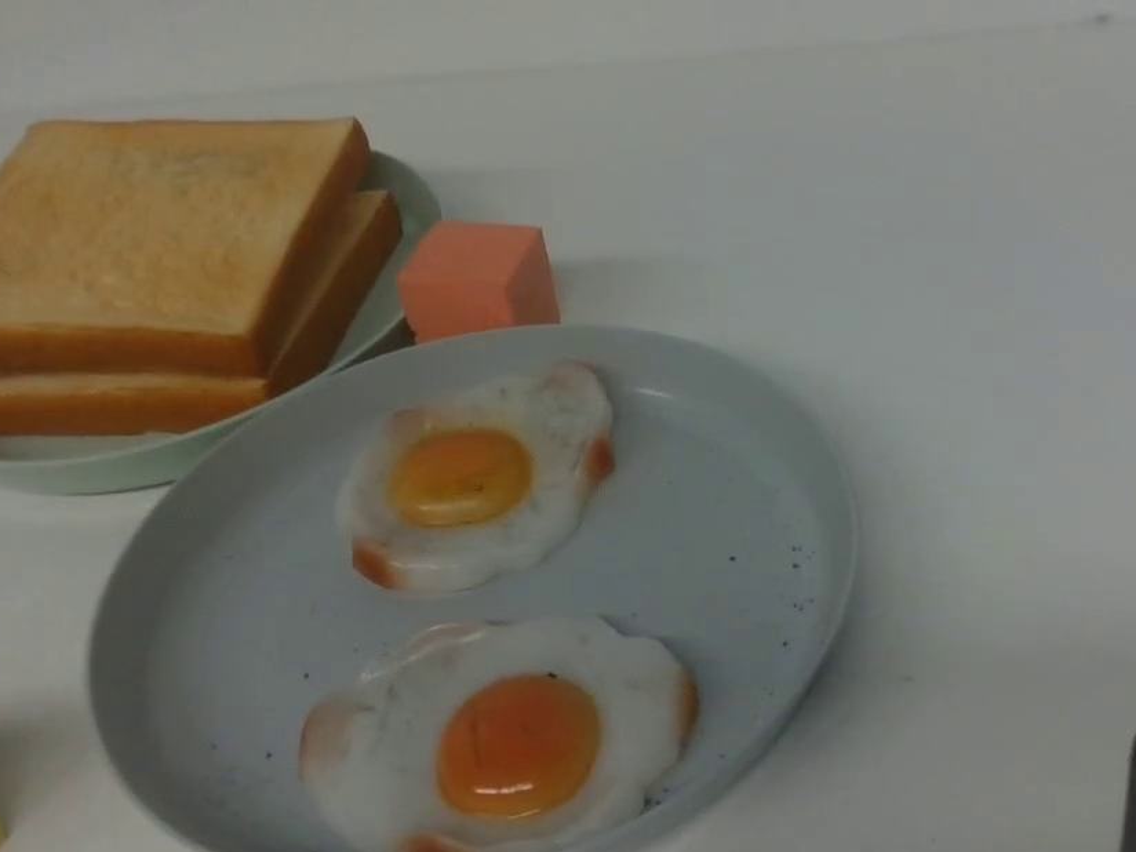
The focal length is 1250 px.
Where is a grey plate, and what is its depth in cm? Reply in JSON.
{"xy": [756, 550], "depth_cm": 32.7}
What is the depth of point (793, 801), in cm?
27.5
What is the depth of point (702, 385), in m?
0.366
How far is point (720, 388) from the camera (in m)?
0.364
